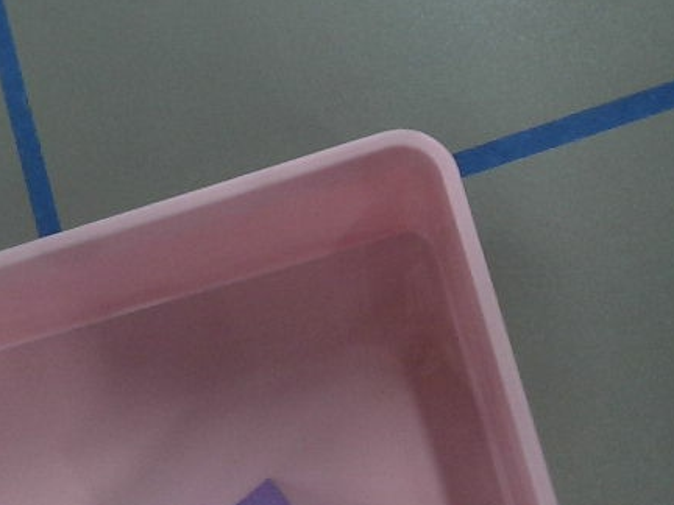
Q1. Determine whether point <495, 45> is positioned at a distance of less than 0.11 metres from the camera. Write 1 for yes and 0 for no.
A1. 0

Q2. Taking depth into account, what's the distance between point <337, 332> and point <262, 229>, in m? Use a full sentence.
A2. Point <337, 332> and point <262, 229> are 0.063 metres apart.

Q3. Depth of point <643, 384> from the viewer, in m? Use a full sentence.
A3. In camera coordinates, point <643, 384> has a depth of 0.259 metres.

